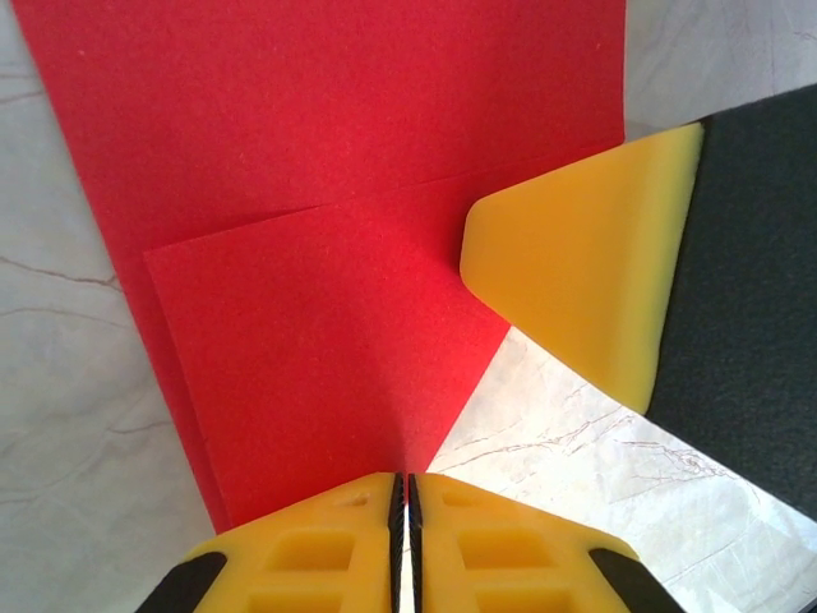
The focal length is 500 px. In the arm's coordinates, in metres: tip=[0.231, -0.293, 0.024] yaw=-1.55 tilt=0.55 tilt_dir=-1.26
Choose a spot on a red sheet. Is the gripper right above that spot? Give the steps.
Red sheet: pixel (211, 115)
Going straight down, the gripper lands at: (386, 476)
Error right in the image ≈ -0.026 m
Error up in the image ≈ 0.067 m
Image right, in the arm's axes = (cos(yaw), sin(yaw)) = (cos(-1.55), sin(-1.55)) = (0.021, -1.000)
Image up, in the arm's axes = (-sin(yaw), cos(yaw)) = (1.000, 0.021)
Move = error right · image right + error up · image up = -0.026 · (0.021, -1.000) + 0.067 · (1.000, 0.021) = (0.066, 0.027) m
Goal = tip + move = (0.231, -0.293) + (0.066, 0.027) = (0.297, -0.266) m
Distance to move = √(0.066² + 0.027²) = 0.071 m
Lined up (within 0.02 m)? 0.071 ≥ 0.02, so no
